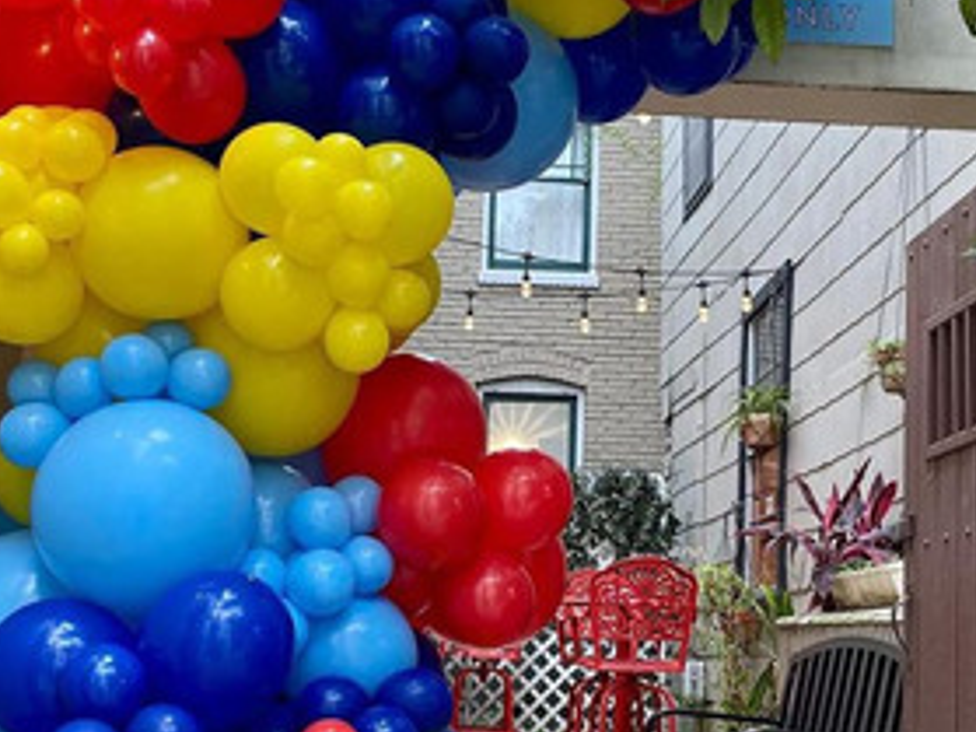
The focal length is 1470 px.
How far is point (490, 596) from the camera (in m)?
2.809
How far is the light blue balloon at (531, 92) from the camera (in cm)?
300.4
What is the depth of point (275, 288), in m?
2.568
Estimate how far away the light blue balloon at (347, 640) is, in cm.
257.8
